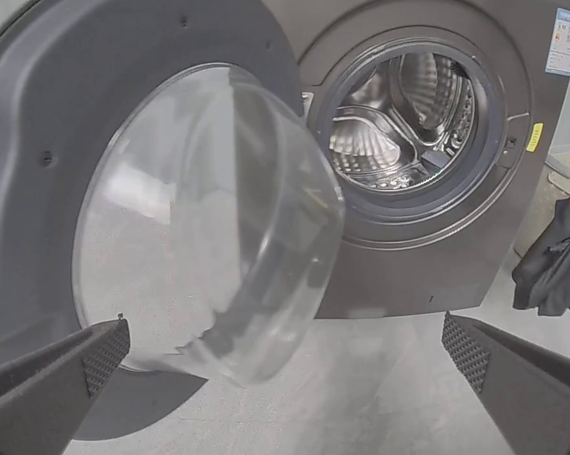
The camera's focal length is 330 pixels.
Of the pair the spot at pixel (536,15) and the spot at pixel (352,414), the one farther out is the spot at pixel (352,414).
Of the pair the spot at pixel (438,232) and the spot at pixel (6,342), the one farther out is the spot at pixel (438,232).
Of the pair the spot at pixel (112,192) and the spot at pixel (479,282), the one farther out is the spot at pixel (479,282).
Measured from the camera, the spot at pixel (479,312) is 81 centimeters away.
